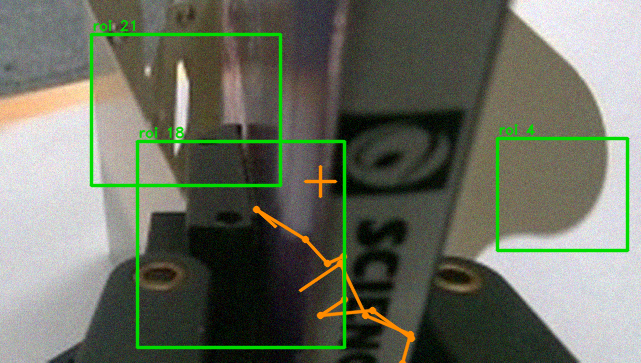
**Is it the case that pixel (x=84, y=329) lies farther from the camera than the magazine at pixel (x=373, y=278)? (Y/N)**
Y

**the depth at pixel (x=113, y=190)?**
28.9 centimeters

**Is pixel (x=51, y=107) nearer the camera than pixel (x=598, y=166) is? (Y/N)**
N

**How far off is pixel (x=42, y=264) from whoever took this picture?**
34.7 centimeters

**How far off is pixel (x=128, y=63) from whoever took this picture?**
25.5 centimeters

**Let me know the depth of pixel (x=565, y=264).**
41.7 centimeters

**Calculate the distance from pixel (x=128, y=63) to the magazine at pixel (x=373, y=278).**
22.4 centimeters

